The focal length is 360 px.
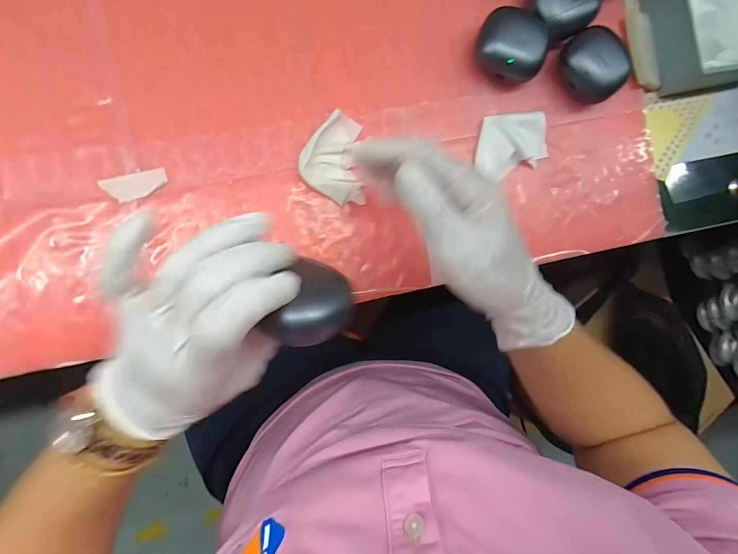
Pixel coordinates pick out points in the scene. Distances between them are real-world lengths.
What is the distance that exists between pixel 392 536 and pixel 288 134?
0.283 m

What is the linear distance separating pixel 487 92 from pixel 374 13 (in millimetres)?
114

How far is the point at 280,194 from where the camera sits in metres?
0.287

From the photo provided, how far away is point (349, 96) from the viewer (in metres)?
0.292

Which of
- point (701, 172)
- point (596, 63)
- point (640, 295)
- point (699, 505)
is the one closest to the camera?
point (699, 505)

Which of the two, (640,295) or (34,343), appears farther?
(640,295)

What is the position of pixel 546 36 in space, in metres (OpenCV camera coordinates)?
(0.144, -0.195, 0.288)

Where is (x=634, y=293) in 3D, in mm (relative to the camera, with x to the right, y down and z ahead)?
(423, 27, 566)

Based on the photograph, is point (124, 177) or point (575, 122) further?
point (575, 122)

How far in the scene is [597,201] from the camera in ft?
1.061

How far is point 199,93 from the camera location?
27.6 centimetres

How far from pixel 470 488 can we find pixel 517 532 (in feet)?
0.104

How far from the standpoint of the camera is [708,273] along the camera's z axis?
92.5 cm

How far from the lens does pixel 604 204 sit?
0.323m

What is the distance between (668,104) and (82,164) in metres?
0.515

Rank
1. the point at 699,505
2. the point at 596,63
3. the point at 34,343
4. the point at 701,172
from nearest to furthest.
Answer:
the point at 699,505 < the point at 34,343 < the point at 596,63 < the point at 701,172

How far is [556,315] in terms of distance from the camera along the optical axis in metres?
0.229

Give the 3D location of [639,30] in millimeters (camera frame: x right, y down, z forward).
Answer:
(253, -230, 331)

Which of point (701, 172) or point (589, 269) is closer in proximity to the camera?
point (701, 172)

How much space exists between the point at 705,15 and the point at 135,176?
0.501m

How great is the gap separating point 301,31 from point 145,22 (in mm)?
117

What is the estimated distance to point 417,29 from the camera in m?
0.301

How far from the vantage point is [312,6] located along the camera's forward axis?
282mm
